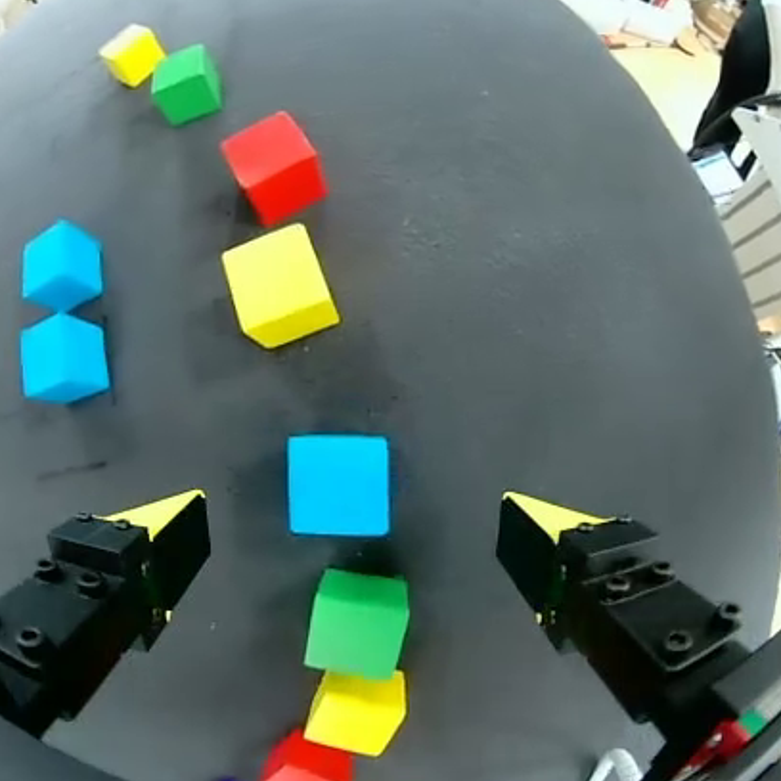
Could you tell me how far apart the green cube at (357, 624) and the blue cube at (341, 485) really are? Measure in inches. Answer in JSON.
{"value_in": 1.9}

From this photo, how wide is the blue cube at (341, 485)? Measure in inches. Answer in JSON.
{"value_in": 1.2}

